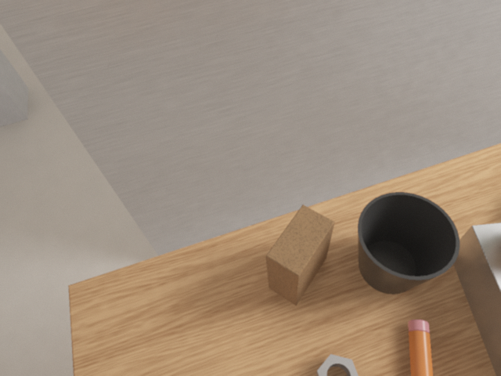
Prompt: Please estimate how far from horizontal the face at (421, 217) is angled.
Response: Around 80°.

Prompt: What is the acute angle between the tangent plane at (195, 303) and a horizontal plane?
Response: Around 0°.

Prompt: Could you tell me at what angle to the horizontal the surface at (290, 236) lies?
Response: Around 0°.

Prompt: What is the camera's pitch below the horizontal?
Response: Around 56°.

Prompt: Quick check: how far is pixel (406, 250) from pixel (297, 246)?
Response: Around 14.5 cm.

